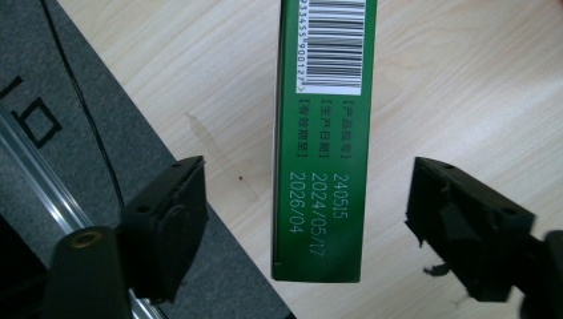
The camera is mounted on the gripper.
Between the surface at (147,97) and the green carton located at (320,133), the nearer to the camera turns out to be the green carton located at (320,133).
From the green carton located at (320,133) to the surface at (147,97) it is 20 cm.
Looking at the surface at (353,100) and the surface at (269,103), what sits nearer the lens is the surface at (353,100).
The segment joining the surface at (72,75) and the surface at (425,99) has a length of 103 cm.
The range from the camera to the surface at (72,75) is 89 cm.
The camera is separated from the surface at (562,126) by 21 cm.
